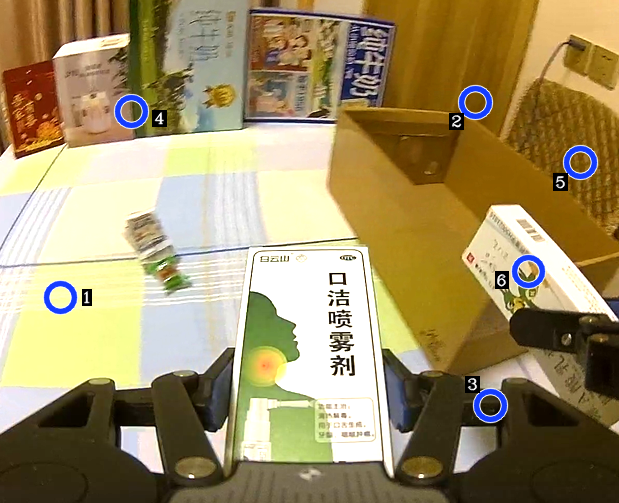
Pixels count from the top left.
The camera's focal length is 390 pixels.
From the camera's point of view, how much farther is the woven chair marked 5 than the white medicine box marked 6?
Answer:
54.5 centimetres more distance.
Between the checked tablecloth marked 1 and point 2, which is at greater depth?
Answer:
Point 2, it's more distant.
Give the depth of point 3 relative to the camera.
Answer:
Its depth is about 8.7 centimetres.
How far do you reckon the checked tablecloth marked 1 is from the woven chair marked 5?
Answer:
approx 99.3 centimetres
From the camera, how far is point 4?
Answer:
Approximately 60.8 centimetres.
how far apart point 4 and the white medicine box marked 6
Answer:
Best guess: 66.2 centimetres.
